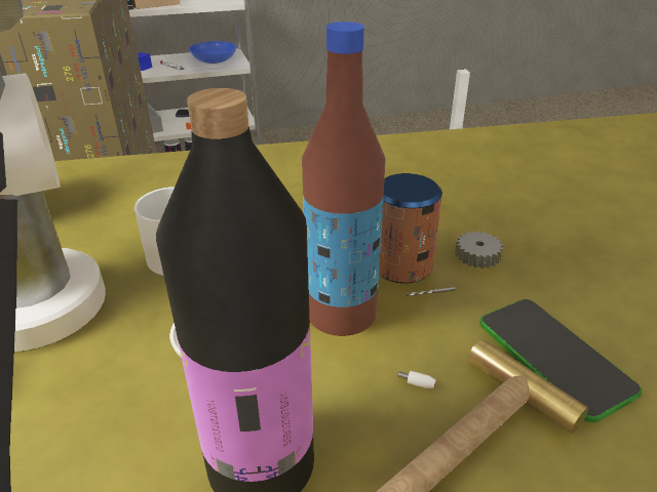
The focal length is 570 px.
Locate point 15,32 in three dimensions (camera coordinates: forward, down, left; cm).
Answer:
(113.5, -42.5, 62.1)

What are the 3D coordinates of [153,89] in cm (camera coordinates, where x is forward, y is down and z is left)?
(254.1, -70.0, 78.1)

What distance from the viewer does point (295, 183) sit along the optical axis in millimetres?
858

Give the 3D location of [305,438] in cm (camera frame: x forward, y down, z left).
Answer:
(42.0, 14.3, 1.7)

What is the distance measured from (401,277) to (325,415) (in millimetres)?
204

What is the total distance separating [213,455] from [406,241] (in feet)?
1.03

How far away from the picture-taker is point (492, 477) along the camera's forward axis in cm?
45.6

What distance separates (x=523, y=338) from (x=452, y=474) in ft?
0.58

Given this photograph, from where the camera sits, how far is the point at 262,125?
2.79 metres

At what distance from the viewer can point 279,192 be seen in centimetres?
31.7

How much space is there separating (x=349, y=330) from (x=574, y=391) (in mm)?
221

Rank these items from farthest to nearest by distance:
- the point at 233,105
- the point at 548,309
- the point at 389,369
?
1. the point at 548,309
2. the point at 389,369
3. the point at 233,105

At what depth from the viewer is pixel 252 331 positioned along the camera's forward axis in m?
0.33

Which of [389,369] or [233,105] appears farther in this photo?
[389,369]

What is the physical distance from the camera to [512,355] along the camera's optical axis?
0.56 metres

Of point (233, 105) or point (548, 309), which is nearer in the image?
point (233, 105)

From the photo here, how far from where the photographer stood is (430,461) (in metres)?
0.44

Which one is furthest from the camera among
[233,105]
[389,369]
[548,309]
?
[548,309]

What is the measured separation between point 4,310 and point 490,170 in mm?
793

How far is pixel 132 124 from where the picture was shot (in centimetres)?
150.1

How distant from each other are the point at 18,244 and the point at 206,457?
0.28 metres

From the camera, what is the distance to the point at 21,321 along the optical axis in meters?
0.56
